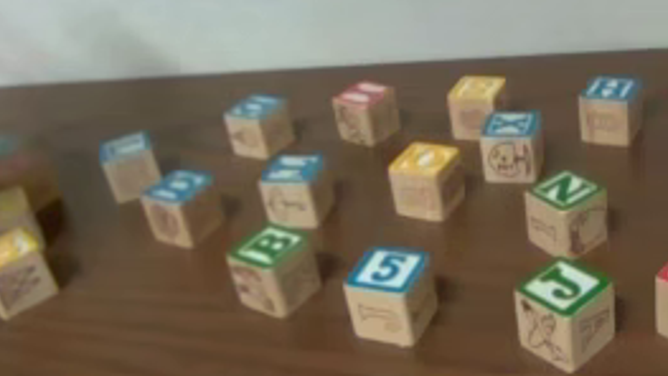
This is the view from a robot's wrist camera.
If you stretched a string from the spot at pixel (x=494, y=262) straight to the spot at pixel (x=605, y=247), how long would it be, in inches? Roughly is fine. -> around 2 in
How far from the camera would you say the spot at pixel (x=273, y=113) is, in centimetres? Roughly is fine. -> around 54 cm
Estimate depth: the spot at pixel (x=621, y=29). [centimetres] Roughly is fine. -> around 58 cm
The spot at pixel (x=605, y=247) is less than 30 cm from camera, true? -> no
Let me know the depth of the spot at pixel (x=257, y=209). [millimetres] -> around 494 mm
